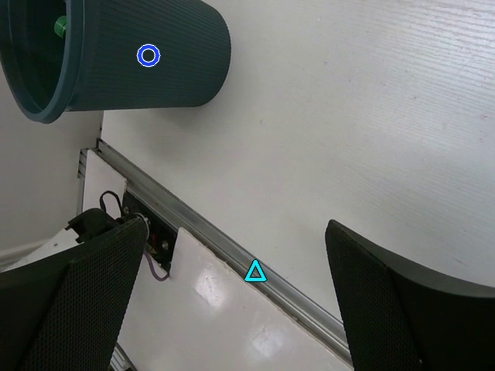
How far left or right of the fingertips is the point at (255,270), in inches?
That's 0.7 in to the right.

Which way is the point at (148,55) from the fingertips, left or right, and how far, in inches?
From here, 4.4 in to the left.

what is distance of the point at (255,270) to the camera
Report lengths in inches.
19.6 in.

